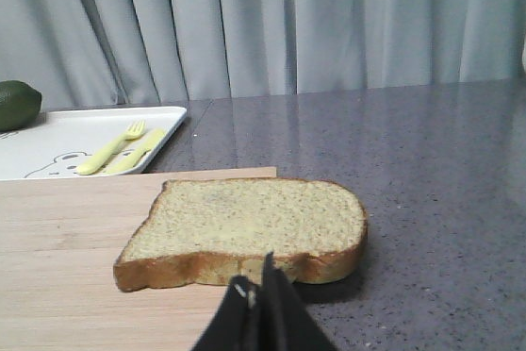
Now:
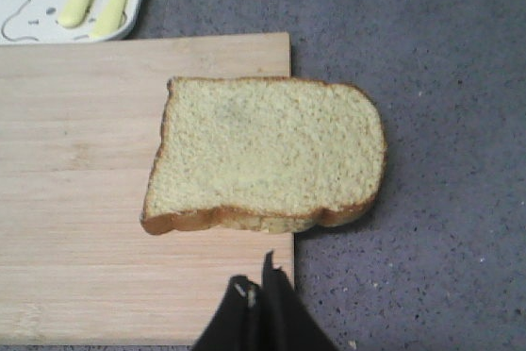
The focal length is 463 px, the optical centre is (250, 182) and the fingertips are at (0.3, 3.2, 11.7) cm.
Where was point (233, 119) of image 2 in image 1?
[219, 201]
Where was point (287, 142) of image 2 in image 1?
[269, 212]
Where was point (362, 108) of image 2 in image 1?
[341, 194]
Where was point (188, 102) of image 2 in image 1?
[179, 193]
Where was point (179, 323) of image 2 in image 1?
out of view
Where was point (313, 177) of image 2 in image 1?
[294, 233]
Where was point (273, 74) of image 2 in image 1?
[260, 176]
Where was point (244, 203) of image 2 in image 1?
[223, 249]
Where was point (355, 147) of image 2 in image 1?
[335, 216]
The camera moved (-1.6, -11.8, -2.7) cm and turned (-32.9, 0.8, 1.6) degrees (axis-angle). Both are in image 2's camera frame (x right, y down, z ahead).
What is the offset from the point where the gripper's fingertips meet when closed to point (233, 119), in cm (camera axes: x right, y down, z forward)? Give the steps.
Match in image 1: (219, 201)
Lens distortion: small
Without the rotation = (219, 201) rotated by (32.9, -0.8, -1.6) degrees = (203, -90)
Parallax in y = -90 − 119 = -209 px
Pixels from centre = -90 − 182 = -272 px
Depth = (focal length × move down − pixels from centre × move ahead) ÷ parallax = (463 × (-11.8) − (-272) × (-2.7)) ÷ (-209) = (-5463.4 − 734.4) ÷ (-209) = -6197.8 ÷ (-209) = 29.7 cm
Right of the camera = (x − centre x) × depth ÷ focal length = (233 − 250) × 29.7 ÷ 463 = -1.1 cm
Down from the camera = (y − centre y) × depth ÷ focal length = (119 − 182) × 29.7 ÷ 463 = -4.0 cm
From the fingertips = (right, down, depth) − fingertips = (-1.1, -4.0, 29.7) − (0.3, 3.2, 11.7) = (-1.4, -7.2, 18.0) cm
Between the fingers? no
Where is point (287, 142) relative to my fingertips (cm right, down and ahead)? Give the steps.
Match in image 1: (269, 212)
Lens distortion: small
Without the rotation = (269, 212) rotated by (32.9, -0.8, -1.6) degrees = (261, -77)
Parallax in y = -77 − 142 = -219 px
Pixels from centre = -77 − 182 = -259 px
Depth = (focal length × move down − pixels from centre × move ahead) ÷ parallax = (463 × (-11.8) − (-259) × (-2.7)) ÷ (-219) = (-5463.4 − 699.3) ÷ (-219) = -6162.7 ÷ (-219) = 28.1 cm
Right of the camera = (x − centre x) × depth ÷ focal length = (287 − 250) × 28.1 ÷ 463 = 2.2 cm
Down from the camera = (y − centre y) × depth ÷ focal length = (142 − 182) × 28.1 ÷ 463 = -2.4 cm
From the fingertips = (right, down, depth) − fingertips = (2.2, -2.4, 28.1) − (0.3, 3.2, 11.7) = (1.9, -5.6, 16.4) cm
Between the fingers? no
